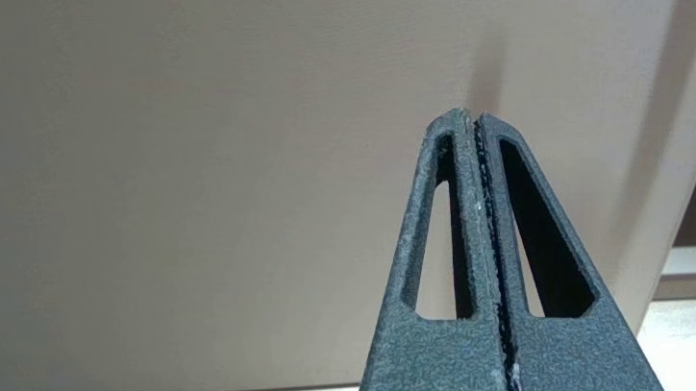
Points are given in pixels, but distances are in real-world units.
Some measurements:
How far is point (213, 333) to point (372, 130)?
371 mm

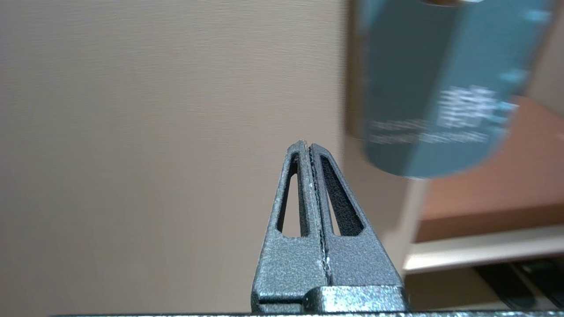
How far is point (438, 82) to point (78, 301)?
472 mm

